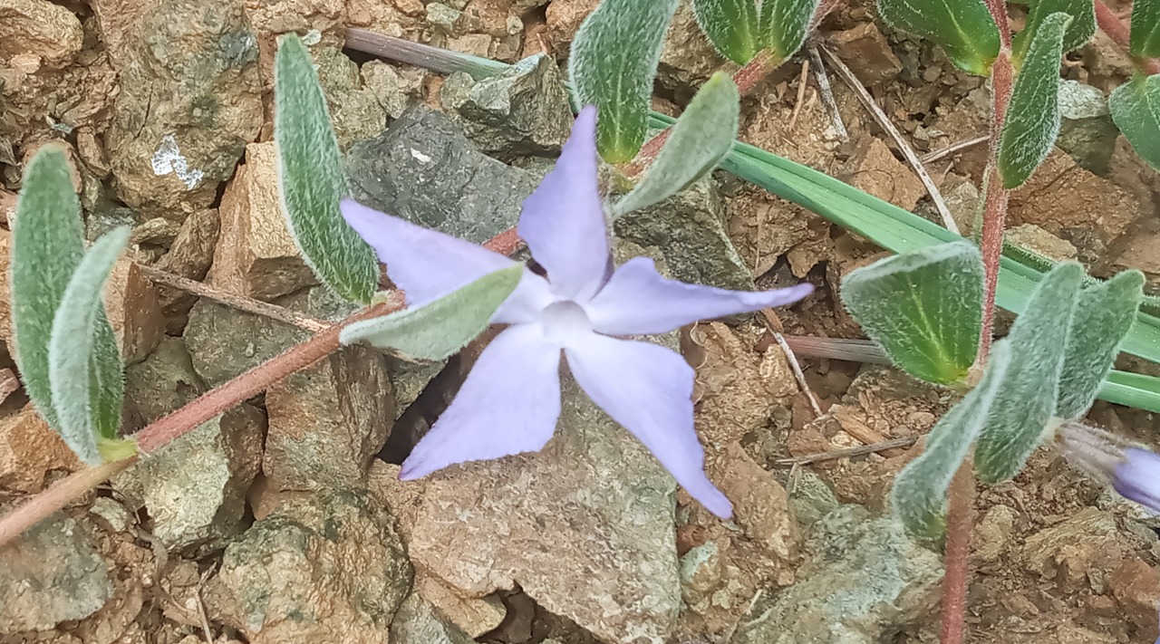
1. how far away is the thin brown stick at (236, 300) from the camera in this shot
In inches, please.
5.9 inches
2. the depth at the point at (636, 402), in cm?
11.7 centimeters
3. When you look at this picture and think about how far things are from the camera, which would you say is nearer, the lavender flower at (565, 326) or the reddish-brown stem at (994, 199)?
the lavender flower
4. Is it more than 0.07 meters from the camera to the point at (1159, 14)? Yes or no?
yes
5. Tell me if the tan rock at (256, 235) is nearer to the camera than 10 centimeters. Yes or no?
no
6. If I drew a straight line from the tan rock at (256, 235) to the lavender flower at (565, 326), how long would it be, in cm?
4.4 centimeters
